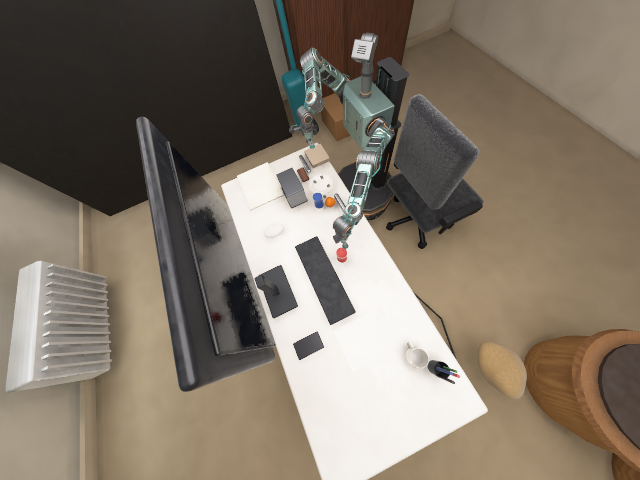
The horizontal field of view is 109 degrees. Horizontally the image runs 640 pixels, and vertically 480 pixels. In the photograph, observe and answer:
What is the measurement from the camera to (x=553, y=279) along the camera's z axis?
6.122 feet

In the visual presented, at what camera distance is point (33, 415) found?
161.9 cm

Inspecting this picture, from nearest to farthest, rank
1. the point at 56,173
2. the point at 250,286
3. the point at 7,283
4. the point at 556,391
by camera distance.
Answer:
1. the point at 250,286
2. the point at 556,391
3. the point at 7,283
4. the point at 56,173

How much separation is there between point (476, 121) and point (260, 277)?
2963 mm

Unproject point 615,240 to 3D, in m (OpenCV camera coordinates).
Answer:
(2.506, 0.004, 1.927)

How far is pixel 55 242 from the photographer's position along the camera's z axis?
2298mm

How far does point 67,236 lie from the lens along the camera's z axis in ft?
8.018

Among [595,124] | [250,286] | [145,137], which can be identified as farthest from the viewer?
[595,124]

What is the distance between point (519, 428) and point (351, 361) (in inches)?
55.32

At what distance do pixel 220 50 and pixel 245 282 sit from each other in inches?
80.24

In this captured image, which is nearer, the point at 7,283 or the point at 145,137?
the point at 145,137

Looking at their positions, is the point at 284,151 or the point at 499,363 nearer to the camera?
the point at 499,363

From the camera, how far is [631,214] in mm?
1994

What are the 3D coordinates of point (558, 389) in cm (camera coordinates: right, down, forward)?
(141.4, 88.6, 134.7)

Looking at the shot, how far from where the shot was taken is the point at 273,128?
260.2 cm

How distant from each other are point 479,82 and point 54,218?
5090 mm

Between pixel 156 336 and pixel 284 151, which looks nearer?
pixel 156 336

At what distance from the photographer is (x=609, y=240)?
193.2cm

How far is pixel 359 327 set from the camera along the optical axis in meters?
1.227

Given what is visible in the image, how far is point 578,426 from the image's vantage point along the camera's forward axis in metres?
1.287

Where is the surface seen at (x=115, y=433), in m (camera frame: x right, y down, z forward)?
(-1.620, 1.533, 1.800)

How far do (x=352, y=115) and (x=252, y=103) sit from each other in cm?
137.8

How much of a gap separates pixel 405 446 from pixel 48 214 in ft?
12.035
